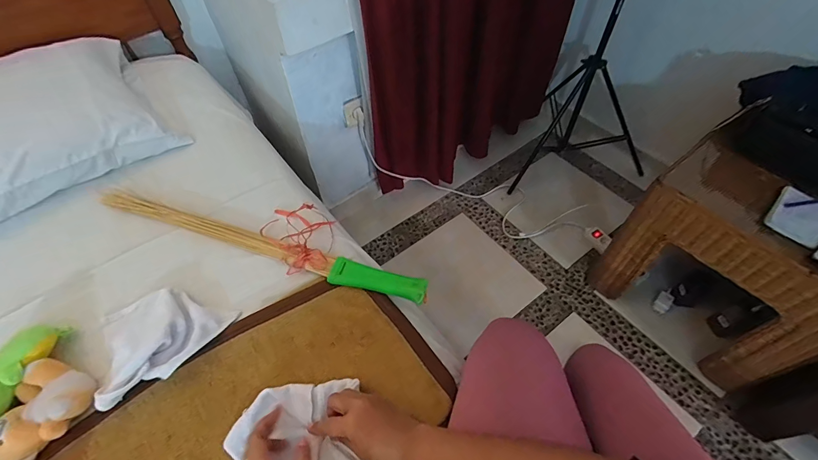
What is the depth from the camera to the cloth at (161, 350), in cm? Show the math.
Edges: (96, 392), (240, 313)
True span across the line of sight ≈ 24.7 cm
Span in the image = sqrt((240 - 96)^2 + (392 - 313)^2) = 164 px
Focal length ≈ 380 px
Distance from the camera = focal length * true span / span in the image = 380 * 24.7 / 164 = 57.2 cm
